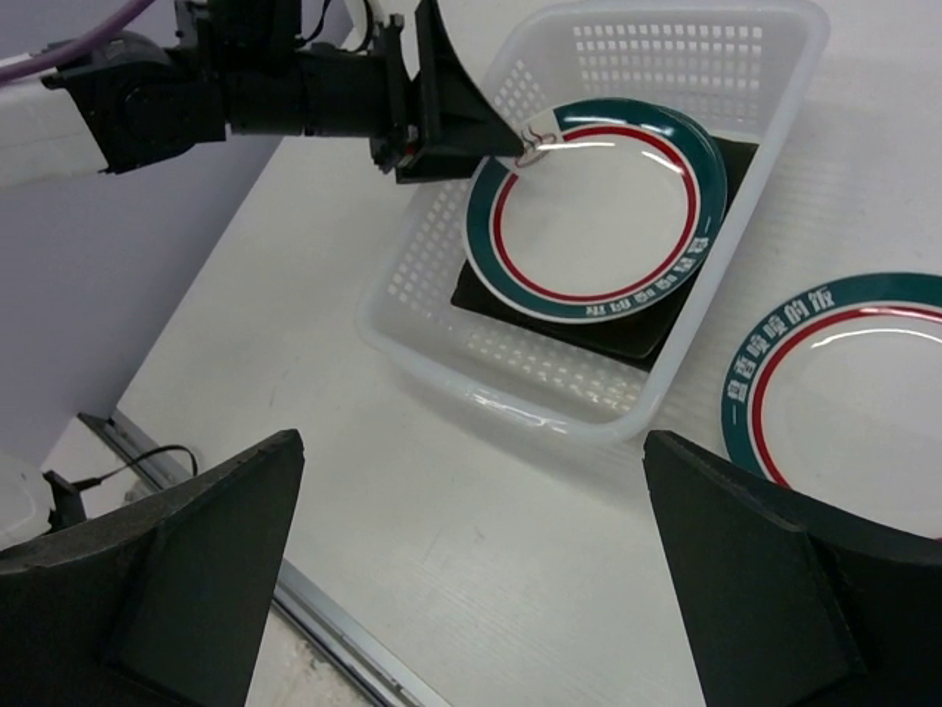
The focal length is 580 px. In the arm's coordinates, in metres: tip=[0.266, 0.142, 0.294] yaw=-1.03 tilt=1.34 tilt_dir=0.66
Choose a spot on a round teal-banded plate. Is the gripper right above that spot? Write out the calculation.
Round teal-banded plate: at (586, 227)
Where the gripper would land: (671, 572)
Offset right in the image ≈ -0.017 m
Offset up in the image ≈ 0.261 m
Image right, in the arm's axes = (cos(yaw), sin(yaw)) = (cos(-1.03), sin(-1.03)) = (0.515, -0.857)
Image up, in the arm's axes = (-sin(yaw), cos(yaw)) = (0.857, 0.515)
Move = offset right × image right + offset up × image up = -0.017 × (0.515, -0.857) + 0.261 × (0.857, 0.515) = (0.215, 0.149) m
New position = tip + move = (0.266, 0.142) + (0.215, 0.149) = (0.481, 0.291) m
Distance to move = √(0.215² + 0.149²) = 0.262 m
Lined up (within 0.02 m)? 0.262 ≥ 0.02, so no
